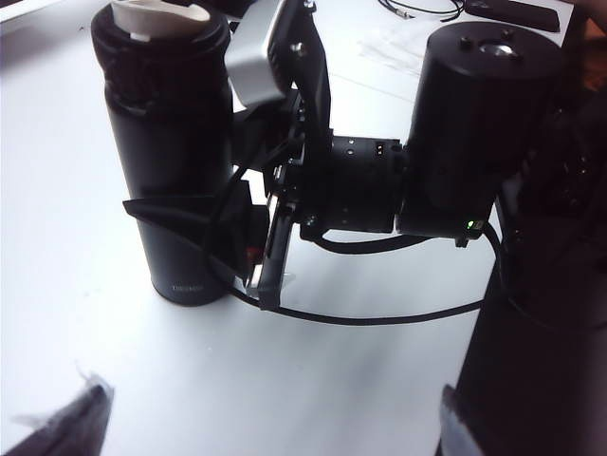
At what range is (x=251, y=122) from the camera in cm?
23.3

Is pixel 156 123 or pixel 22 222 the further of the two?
pixel 22 222

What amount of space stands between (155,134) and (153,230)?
78 millimetres

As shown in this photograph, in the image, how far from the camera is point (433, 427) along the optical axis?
288mm

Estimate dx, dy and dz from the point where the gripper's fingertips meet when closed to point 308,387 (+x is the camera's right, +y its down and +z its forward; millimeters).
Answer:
(7, 71, 203)

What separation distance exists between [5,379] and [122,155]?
0.175 m

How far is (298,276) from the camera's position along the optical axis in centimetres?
35.8

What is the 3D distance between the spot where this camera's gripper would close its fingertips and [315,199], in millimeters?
146

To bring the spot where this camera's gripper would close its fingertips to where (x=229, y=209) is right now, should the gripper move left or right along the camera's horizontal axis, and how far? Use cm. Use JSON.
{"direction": "left", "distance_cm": 3.3}

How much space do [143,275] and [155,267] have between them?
4.7 centimetres

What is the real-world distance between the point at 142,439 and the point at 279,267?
0.151m

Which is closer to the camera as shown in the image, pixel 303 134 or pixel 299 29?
pixel 299 29

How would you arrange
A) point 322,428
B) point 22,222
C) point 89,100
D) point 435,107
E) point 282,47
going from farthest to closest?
point 89,100 > point 22,222 > point 322,428 > point 435,107 > point 282,47

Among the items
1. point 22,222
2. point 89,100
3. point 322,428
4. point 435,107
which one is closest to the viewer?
point 435,107

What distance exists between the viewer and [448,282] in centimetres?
37.0

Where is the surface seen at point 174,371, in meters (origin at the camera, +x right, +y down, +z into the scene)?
(-0.093, 0.098, 0.296)

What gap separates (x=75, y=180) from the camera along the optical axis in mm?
409

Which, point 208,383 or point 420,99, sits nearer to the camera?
point 420,99

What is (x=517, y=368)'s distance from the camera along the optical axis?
12.82 inches

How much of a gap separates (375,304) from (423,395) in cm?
7.7

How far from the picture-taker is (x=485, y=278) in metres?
0.377

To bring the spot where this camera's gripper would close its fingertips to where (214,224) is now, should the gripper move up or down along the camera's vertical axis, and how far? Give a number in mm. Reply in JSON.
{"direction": "up", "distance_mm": 40}

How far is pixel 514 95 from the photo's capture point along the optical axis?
0.576 feet

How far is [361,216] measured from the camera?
235mm

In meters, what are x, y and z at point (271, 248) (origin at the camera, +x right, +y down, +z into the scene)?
(-0.020, 0.010, 0.216)

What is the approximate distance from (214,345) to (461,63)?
241 millimetres

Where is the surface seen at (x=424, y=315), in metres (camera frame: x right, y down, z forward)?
(0.090, 0.069, 0.345)
